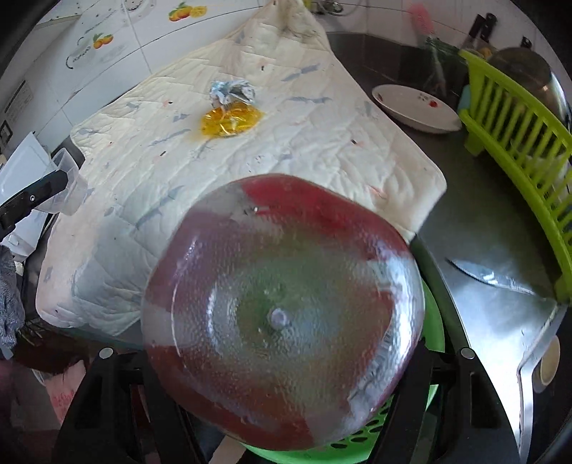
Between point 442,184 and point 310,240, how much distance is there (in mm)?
219

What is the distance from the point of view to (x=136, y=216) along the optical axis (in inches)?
10.35

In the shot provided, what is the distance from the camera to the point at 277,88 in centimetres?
38.5

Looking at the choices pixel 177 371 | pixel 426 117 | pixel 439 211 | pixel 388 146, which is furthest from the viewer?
pixel 426 117

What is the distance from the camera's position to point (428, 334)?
18.9 cm

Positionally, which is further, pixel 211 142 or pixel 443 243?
pixel 211 142

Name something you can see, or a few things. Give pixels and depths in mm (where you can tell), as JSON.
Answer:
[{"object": "wad", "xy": [232, 91], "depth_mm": 303}, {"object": "knife blade", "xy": [489, 278]}, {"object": "wrapper", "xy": [230, 121], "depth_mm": 294}, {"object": "white board", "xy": [18, 175]}]

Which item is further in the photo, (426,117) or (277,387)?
(426,117)

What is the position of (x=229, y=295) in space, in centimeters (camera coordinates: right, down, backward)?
(-1.9, 1.8, -7.2)

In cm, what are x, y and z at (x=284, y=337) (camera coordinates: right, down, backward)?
(0.0, 3.2, -6.8)

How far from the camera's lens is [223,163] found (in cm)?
28.4

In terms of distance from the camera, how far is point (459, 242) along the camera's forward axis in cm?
19.3

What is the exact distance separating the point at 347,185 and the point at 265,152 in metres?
0.123

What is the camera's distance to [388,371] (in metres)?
0.062

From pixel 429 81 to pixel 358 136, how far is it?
403 mm

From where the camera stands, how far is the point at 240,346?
2.60 inches

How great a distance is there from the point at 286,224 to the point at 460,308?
0.677ft

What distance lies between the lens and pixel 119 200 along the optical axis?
290 mm
